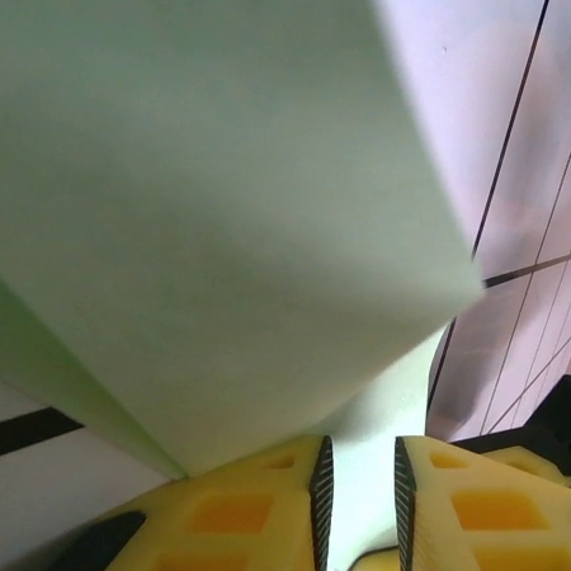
[request] Does the end effector have to travel left to line up with the pale green paper at pixel (x=193, y=177)? (Y/N)
[reply] Y
[request] What's the end-effector-frame vertical offset between the gripper's line and the pale green paper at pixel (x=193, y=177), in cm? Just the number. Count down as positive.
[reply] -5.7
